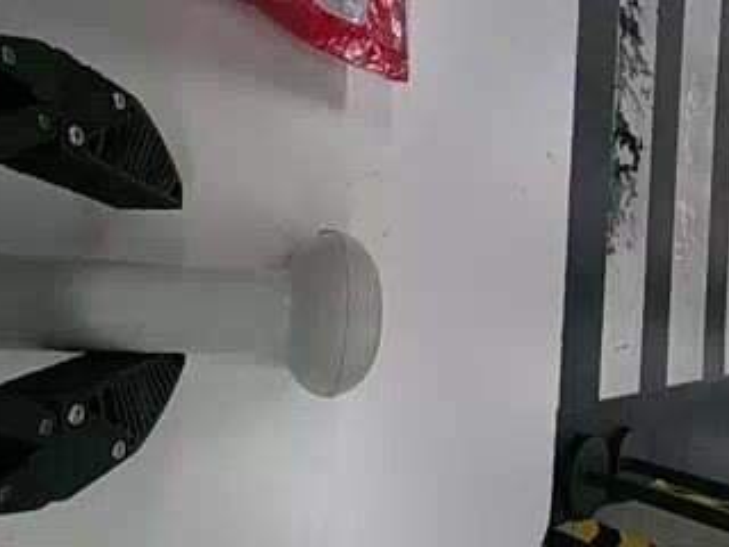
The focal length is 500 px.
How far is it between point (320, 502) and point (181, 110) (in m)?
0.216

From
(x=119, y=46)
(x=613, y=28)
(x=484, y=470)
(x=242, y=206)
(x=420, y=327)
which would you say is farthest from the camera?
(x=613, y=28)

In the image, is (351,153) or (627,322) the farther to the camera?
(627,322)

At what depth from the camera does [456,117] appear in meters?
0.327

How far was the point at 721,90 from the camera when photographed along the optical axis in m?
3.047

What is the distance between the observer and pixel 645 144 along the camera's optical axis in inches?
93.26

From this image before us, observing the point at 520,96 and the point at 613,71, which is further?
the point at 613,71

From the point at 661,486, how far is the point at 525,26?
104.79 inches

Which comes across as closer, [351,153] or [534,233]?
[351,153]

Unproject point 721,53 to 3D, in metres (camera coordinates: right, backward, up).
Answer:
(2.139, -3.032, 1.324)

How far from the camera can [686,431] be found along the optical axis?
2.820 m

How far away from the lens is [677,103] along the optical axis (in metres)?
2.607

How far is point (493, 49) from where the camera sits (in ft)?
1.151

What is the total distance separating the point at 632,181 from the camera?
2280 millimetres

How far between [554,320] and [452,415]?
0.434 feet

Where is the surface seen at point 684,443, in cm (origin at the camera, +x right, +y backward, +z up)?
(176.5, -278.9, -93.9)

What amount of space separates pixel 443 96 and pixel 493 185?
75mm

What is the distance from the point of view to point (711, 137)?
2.967 meters

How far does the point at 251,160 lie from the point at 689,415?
3.312 meters

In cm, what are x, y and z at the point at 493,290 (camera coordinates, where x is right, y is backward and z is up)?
(9.1, -35.7, -1.2)

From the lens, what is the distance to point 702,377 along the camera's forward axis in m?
2.965

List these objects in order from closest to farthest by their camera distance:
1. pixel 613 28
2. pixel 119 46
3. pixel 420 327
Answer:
pixel 119 46 → pixel 420 327 → pixel 613 28

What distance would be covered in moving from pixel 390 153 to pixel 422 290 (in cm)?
8.6
